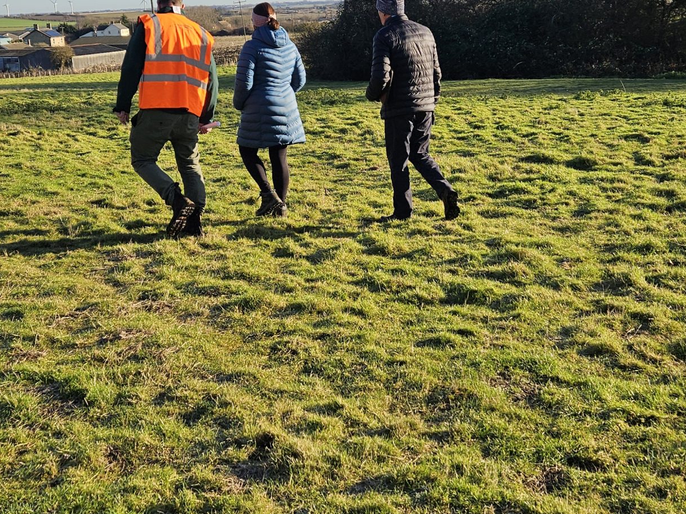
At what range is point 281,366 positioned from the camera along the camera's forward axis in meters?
4.39

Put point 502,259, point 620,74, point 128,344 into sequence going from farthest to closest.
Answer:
1. point 620,74
2. point 502,259
3. point 128,344

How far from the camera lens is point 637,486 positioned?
3196 mm

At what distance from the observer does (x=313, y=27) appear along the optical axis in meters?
28.9

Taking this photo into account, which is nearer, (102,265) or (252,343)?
(252,343)

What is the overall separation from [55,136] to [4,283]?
7908 millimetres

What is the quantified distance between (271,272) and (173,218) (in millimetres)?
1536

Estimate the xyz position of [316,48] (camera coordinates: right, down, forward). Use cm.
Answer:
(-96, -778, 2783)

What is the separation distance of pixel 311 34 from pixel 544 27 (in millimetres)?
8548

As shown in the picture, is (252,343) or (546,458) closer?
(546,458)

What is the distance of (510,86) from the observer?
2038 cm

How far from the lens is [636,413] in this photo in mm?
3732

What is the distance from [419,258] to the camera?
622 cm

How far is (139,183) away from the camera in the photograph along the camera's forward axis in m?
9.21

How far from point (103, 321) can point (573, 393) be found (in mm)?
2946

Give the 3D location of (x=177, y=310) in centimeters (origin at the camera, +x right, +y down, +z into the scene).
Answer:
(-112, 35, 523)

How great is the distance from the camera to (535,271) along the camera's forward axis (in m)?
5.84

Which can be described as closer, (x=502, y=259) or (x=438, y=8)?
(x=502, y=259)

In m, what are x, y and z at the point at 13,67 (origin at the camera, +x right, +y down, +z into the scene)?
(-33.68, -19.46, 76.74)

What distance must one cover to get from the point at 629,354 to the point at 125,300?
331cm

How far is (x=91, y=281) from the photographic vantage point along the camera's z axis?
582 cm

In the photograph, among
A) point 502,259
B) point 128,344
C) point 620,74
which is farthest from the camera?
point 620,74

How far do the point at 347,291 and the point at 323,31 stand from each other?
24091mm
